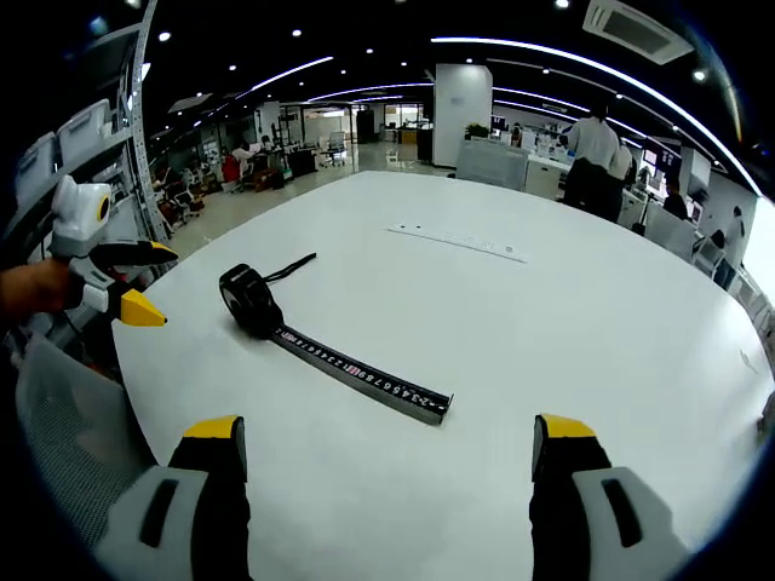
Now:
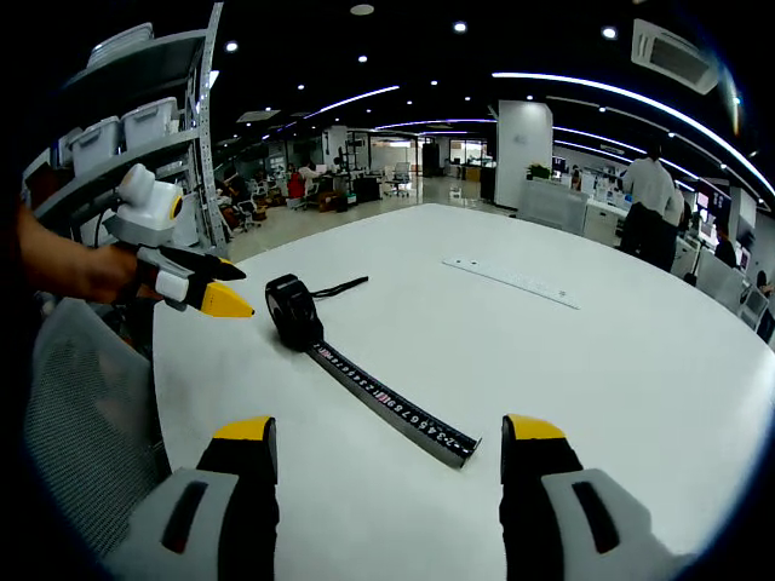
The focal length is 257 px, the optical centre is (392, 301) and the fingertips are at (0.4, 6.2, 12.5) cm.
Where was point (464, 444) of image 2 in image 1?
[439, 402]
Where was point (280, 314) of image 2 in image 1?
[237, 305]
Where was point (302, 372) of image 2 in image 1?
[268, 358]
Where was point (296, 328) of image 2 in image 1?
[255, 317]
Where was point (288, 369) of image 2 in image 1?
[254, 358]
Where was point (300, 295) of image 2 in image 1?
[255, 284]
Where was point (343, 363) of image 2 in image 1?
[307, 344]
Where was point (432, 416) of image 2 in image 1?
[404, 381]
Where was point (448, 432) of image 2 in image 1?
[421, 393]
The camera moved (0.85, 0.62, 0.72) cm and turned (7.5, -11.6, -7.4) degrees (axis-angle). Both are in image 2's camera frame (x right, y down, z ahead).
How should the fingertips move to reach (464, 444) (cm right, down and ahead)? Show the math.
Same point in image 1: (439, 402)
Lens distortion: too large to triangulate
Depth: about 18.5 cm
Right of the camera: about 6.1 cm
Down from the camera: about 12.0 cm
Offset = (right, down, depth) - fingertips = (6.1, 12.0, 18.5) - (0.4, 6.2, 12.5) = (5.7, 5.8, 6.0) cm
Would closing now pinch that exact spot? no
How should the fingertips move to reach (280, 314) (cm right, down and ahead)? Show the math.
Same point in image 1: (237, 305)
Lens distortion: too large to triangulate
Depth: about 30.3 cm
Right of the camera: about -14.2 cm
Down from the camera: about 1.6 cm
Offset = (right, down, depth) - fingertips = (-14.2, 1.6, 30.3) - (0.4, 6.2, 12.5) = (-14.6, -4.6, 17.8) cm
Would closing now pinch that exact spot? no
